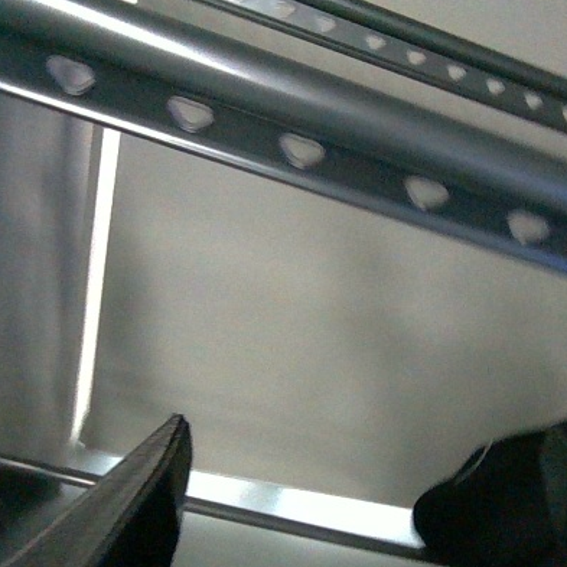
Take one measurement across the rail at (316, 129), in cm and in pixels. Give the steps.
True span ≈ 5.1 cm
Endpoints: (299, 185), (334, 77)
Span in the image = √((334 − 299)² + (185 − 77)²) = 114 px
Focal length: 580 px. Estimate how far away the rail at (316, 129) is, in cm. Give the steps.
Distance from the camera = focal length × true span / span in the image = 580 × 5.1 / 114 = 25.9 cm
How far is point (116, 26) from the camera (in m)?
0.243
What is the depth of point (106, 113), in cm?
26.3
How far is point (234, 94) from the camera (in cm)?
25.8
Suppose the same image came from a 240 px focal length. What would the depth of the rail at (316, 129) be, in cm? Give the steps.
Distance from the camera = focal length × true span / span in the image = 240 × 5.1 / 114 = 10.7 cm
